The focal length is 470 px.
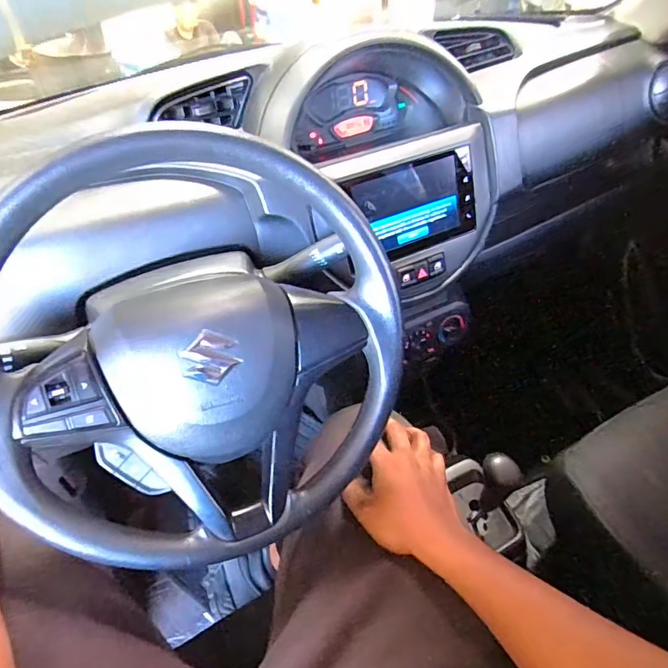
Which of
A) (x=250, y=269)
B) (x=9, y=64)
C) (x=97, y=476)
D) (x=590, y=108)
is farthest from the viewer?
(x=9, y=64)

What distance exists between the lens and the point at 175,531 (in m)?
0.400

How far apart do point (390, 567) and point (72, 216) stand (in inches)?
19.37

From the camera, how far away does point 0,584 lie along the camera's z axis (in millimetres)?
375

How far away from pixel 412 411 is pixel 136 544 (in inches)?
24.46

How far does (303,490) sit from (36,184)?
1.075ft

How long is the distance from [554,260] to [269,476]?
0.624 meters

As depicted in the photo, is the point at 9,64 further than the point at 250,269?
Yes

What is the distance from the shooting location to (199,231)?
52.0cm

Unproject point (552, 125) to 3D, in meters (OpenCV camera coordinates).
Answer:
(0.315, -0.300, 0.673)

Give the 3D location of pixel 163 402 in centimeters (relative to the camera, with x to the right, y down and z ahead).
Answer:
(-13.7, 5.5, 37.5)

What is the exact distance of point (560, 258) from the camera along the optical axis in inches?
31.05

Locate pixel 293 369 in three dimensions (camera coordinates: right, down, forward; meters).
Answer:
(-0.037, 0.032, 0.424)

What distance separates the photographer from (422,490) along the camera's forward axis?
498 mm

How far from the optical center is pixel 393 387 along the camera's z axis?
0.450 meters

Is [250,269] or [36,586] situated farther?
[250,269]

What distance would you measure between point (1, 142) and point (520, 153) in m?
0.628

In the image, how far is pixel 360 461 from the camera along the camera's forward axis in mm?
454

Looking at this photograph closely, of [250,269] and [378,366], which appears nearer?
[378,366]

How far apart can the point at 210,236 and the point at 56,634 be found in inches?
15.38

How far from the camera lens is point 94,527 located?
14.67 inches

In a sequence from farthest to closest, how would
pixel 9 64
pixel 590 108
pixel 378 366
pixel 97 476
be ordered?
1. pixel 9 64
2. pixel 590 108
3. pixel 378 366
4. pixel 97 476

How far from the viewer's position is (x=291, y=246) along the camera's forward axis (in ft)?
1.792
